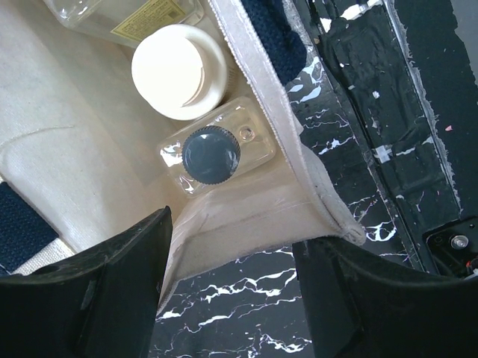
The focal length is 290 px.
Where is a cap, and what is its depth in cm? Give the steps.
Location: (211, 151)
Edge pixels: (182, 155), (240, 155)
Span in pixels = 240 - 182 = 58 px
Real span ≈ 3.5 cm
Depth = focal length × real span / span in pixels = 290 × 3.5 / 58 = 17.5 cm
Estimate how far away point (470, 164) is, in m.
0.333
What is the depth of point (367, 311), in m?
0.064
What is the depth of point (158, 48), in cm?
18.1
